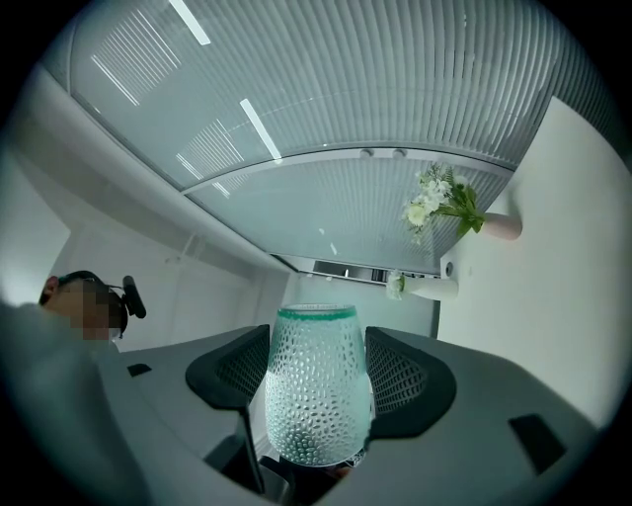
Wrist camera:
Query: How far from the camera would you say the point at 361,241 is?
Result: 93.8 cm
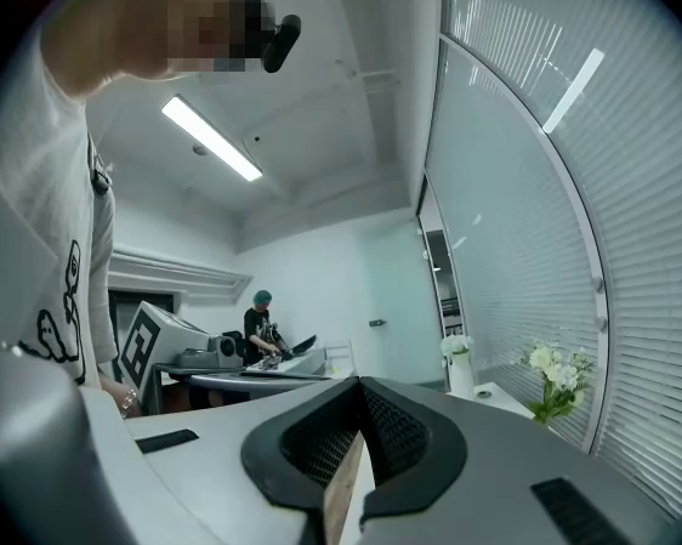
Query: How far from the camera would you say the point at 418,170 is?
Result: 161.5 cm
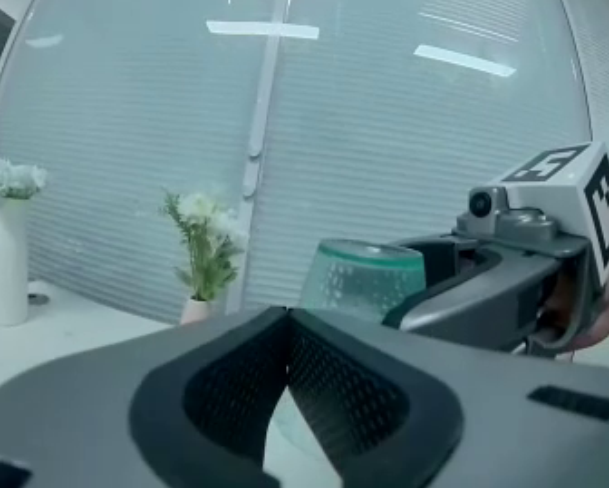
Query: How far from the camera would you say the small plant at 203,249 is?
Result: 46.6 cm
